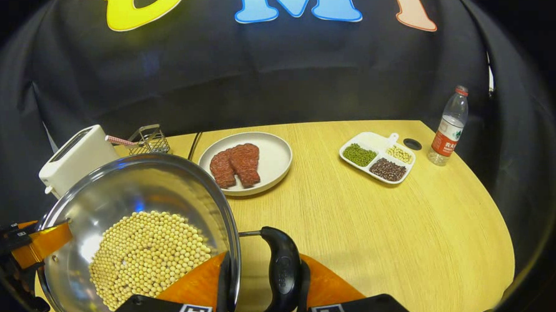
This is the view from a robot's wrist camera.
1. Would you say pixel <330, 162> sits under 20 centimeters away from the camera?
No
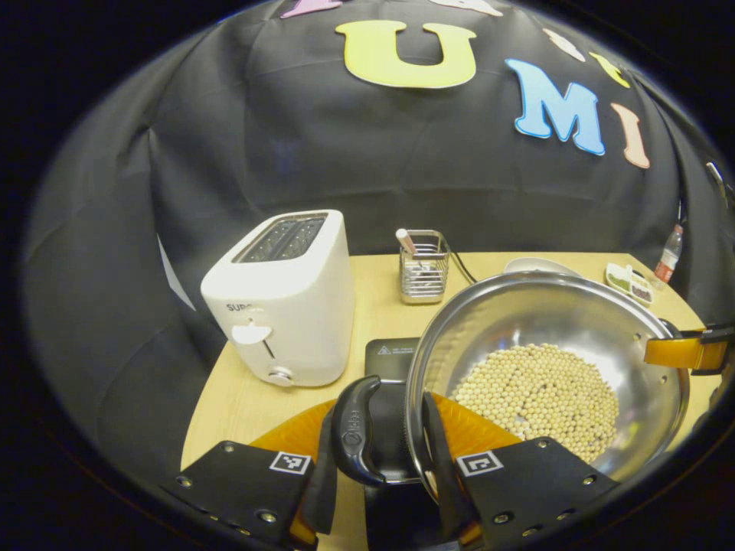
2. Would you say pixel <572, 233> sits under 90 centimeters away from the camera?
Yes
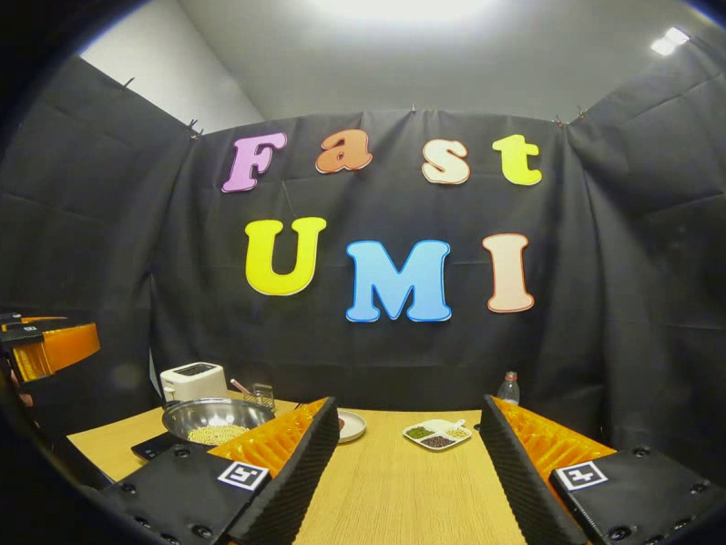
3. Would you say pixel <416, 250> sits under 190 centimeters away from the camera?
Yes
